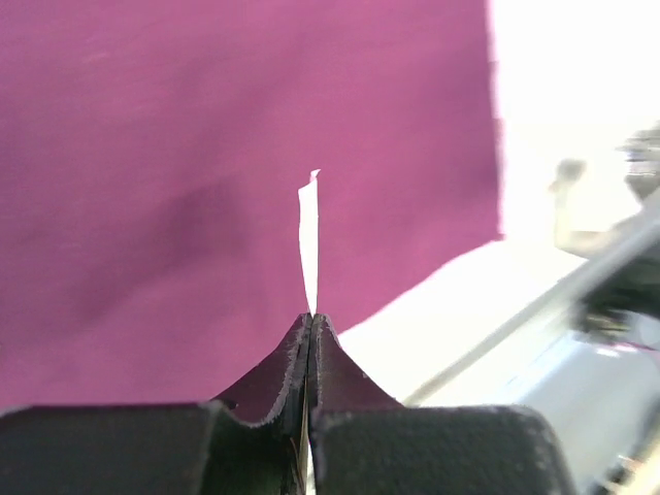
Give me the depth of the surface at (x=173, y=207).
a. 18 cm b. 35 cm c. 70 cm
a
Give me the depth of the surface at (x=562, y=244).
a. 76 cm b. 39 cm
b
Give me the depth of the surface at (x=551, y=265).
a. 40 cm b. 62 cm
a
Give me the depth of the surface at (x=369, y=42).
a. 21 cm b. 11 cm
a
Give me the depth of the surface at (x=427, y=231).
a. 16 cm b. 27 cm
b
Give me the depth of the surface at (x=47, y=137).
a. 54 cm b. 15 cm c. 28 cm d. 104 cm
b
